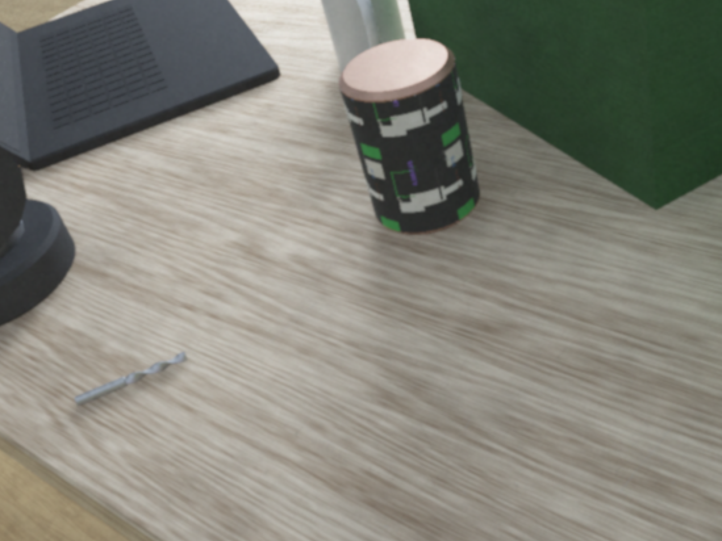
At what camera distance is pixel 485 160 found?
0.650 m

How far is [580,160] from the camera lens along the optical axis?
61.9cm

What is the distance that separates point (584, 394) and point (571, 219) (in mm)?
147

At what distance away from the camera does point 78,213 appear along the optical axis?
2.386ft

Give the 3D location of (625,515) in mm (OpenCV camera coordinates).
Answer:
(118, 109, 409)

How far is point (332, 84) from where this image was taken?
0.799 metres

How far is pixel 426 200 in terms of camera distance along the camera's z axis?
0.577 m

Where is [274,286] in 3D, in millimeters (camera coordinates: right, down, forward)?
(-57, 11, 594)

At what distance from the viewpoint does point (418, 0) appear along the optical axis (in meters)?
0.733

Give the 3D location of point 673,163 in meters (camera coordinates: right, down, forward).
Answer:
(0.191, -0.066, 0.550)

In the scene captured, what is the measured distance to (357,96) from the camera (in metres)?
0.542

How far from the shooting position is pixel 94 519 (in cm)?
154.7

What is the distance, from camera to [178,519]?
46.6cm
